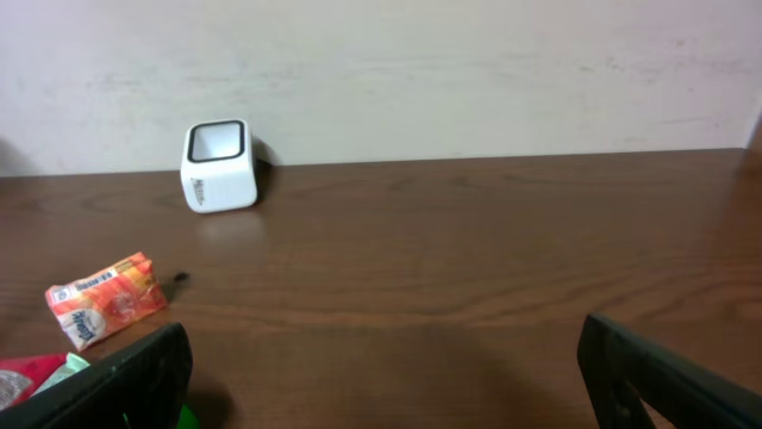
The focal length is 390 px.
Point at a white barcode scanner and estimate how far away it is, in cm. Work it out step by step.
Pixel: (218, 154)
Edges: (181, 171), (254, 161)
Apparent size = sqrt((254 - 181)**2 + (171 - 161)**2) = 74 px
True size ~ 8.7 cm
Distance = focal length * true size / apparent size = 390 * 8.7 / 74 = 45.9 cm
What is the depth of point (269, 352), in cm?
30.0
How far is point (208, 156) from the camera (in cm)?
49.5
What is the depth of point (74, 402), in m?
0.060
